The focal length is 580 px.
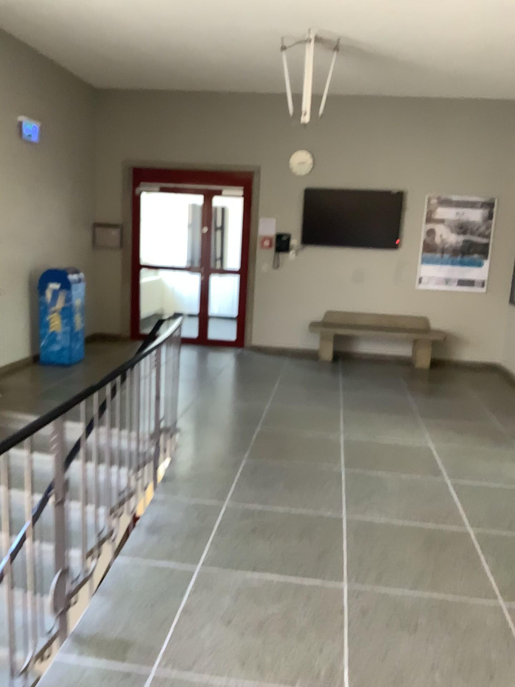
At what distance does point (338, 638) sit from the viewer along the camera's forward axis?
7.40ft

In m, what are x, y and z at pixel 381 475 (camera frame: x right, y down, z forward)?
(0.83, 0.93, 3.85)

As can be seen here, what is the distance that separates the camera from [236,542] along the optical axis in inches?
116

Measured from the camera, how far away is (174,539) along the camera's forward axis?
2941mm

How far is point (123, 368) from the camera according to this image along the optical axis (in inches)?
122

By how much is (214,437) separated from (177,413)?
62 cm

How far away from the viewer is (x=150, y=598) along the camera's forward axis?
96.6 inches

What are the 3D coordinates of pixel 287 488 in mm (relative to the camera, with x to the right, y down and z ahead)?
(190, 950, 3590)

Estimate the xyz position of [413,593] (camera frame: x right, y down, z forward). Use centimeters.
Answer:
(70, 115, 257)

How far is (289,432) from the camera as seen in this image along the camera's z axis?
4.63 meters

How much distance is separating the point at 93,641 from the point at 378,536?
1535 millimetres

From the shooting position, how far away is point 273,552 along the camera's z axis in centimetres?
285

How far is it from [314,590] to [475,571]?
82 cm

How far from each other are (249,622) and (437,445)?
255cm

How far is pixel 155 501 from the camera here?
337cm

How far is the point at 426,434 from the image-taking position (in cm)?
466
